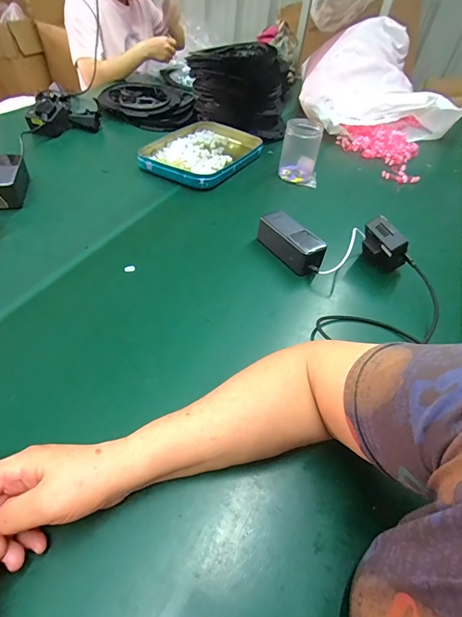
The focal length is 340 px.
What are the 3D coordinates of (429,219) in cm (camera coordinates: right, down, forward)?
(48.5, -21.7, 83.3)

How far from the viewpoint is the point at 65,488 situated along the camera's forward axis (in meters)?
0.273

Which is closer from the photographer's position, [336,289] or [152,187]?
[336,289]

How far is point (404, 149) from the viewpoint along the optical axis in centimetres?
110.9

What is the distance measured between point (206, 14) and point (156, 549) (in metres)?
2.893

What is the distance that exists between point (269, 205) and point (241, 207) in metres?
0.066

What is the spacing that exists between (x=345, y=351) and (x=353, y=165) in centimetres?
81.0

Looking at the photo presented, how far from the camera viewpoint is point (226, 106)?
3.285ft

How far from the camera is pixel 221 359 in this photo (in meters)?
0.468

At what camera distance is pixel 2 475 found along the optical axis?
0.274 meters

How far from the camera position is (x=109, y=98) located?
1.065 metres

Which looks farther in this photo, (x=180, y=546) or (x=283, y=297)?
(x=283, y=297)

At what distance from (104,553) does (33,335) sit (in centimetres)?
28.0

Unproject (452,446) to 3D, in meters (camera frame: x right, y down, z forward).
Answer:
(0.134, 0.083, 0.205)

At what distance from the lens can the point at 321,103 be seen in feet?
3.790

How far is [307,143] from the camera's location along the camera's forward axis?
0.826 meters

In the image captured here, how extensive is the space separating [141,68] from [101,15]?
0.221 m

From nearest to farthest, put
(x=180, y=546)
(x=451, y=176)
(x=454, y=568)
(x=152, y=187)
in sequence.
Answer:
(x=454, y=568)
(x=180, y=546)
(x=152, y=187)
(x=451, y=176)

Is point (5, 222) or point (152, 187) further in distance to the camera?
point (152, 187)

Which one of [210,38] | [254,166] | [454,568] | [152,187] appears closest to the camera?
[454,568]

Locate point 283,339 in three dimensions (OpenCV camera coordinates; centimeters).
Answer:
(7.7, 4.5, 49.8)

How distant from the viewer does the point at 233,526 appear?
0.332 metres

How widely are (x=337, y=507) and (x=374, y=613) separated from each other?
0.381 ft
